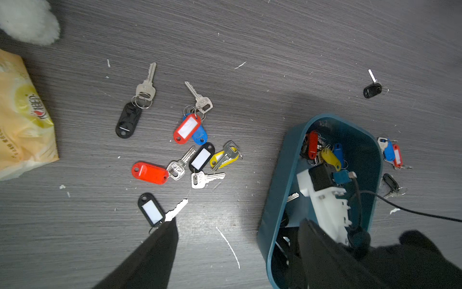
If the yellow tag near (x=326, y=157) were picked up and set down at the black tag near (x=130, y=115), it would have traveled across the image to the left.
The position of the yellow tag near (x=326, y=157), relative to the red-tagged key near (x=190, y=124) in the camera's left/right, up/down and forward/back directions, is 229 mm right, 50 mm down and 54 mm forward.
